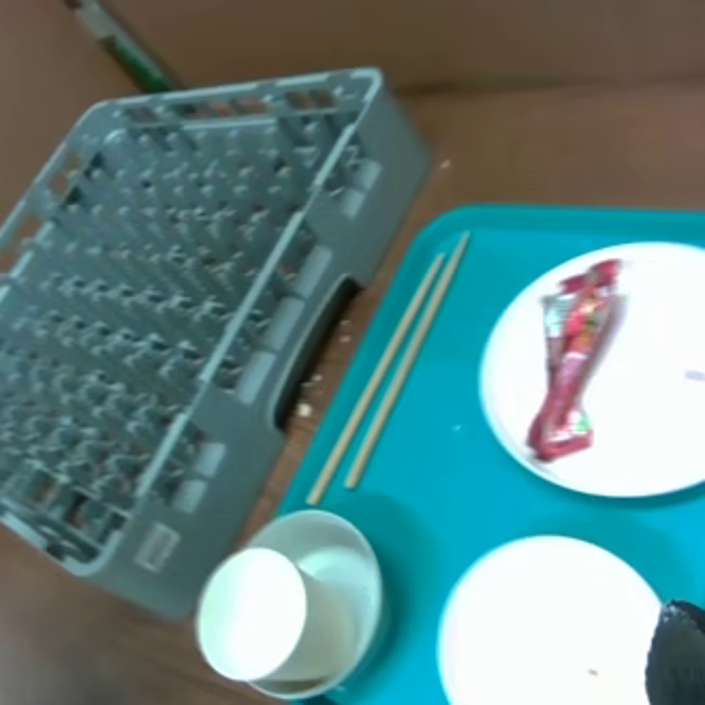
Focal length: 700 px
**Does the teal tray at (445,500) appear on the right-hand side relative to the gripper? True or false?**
true

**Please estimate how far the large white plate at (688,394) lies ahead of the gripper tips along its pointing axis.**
around 316 millimetres

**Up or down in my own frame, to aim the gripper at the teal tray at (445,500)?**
down

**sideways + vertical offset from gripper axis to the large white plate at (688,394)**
230 millimetres to the right, 114 millimetres down

